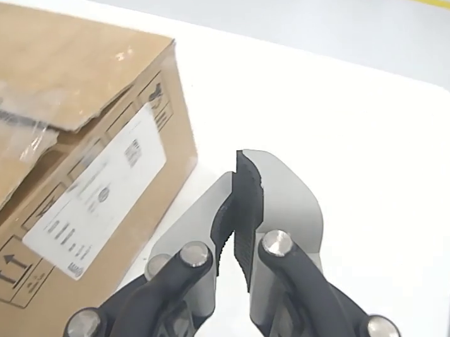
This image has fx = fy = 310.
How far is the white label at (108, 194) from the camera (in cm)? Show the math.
Actual span ~ 12.9 cm
Edge pixels: (48, 261), (160, 137)
Span in pixels = sqrt((160 - 48)**2 + (261 - 137)**2) = 167 px
Depth = focal length * actual span / span in pixels = 310 * 12.9 / 167 = 23.9 cm
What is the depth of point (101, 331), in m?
0.072
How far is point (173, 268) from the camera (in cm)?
8.6
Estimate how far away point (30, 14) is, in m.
0.267
